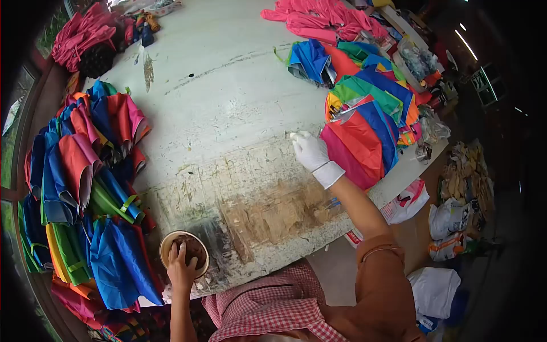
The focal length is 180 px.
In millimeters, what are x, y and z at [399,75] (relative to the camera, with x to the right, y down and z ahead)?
(785, -598, 688)

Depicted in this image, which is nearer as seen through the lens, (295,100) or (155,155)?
(155,155)

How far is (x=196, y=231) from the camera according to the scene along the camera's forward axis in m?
0.484

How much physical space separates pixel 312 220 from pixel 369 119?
1.328 feet

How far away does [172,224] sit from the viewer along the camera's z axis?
47.7cm

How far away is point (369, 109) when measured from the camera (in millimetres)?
520

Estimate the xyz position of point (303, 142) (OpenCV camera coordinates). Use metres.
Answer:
(0.087, -0.081, 0.415)

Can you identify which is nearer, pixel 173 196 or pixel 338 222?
pixel 173 196

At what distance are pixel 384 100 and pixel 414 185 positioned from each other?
0.923 meters

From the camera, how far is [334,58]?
626 mm

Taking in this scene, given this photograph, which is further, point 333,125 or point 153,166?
point 333,125

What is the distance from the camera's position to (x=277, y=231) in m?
0.532

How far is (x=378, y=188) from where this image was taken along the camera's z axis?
0.631 m

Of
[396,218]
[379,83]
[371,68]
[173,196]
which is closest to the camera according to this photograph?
[173,196]

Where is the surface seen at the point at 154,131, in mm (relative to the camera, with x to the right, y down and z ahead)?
(-401, -159, 513)

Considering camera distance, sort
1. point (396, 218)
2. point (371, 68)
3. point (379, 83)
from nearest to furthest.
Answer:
1. point (379, 83)
2. point (371, 68)
3. point (396, 218)

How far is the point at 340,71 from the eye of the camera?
0.631 metres

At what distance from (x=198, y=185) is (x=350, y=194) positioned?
0.430m

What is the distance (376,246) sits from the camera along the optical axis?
10.43 inches

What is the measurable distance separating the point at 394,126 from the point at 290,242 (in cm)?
59.2

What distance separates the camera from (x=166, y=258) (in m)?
0.399

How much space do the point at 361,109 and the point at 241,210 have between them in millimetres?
535

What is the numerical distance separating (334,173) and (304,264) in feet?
1.252
